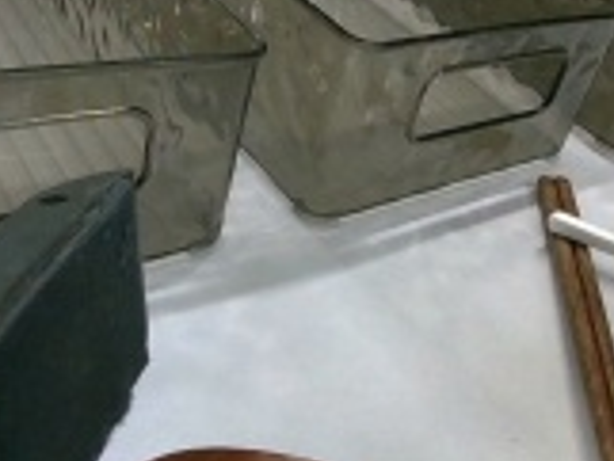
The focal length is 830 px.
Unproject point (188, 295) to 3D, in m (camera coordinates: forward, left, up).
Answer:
(0.267, 0.036, -0.020)

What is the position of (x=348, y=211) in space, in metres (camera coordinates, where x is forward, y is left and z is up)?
(0.310, -0.016, 0.008)

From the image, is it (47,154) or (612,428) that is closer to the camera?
(612,428)

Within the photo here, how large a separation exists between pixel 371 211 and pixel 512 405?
95mm

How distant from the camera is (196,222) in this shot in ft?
0.89

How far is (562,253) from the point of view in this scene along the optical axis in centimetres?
31.2

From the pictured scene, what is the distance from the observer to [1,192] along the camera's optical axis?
28.0 centimetres

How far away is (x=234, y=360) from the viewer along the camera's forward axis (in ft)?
0.82

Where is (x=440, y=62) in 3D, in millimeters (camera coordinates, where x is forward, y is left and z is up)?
(281, -46, 58)

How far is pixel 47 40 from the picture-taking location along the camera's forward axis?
36.2 cm

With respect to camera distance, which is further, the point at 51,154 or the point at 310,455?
the point at 51,154

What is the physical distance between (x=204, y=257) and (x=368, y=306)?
0.186 feet

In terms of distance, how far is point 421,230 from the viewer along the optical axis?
1.038 feet

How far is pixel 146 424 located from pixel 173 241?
2.55 inches

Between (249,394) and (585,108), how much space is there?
243 millimetres

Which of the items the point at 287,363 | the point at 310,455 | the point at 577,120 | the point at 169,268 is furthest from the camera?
the point at 577,120

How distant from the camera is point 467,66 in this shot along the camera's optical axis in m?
0.29

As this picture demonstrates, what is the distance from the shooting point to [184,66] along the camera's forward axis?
0.23m

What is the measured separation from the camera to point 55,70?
206mm

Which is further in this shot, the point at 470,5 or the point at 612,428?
the point at 470,5

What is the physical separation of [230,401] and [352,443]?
3.6cm

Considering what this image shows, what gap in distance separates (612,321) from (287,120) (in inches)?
5.51

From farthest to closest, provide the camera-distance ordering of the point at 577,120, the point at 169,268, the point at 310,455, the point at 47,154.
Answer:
the point at 577,120 → the point at 47,154 → the point at 169,268 → the point at 310,455
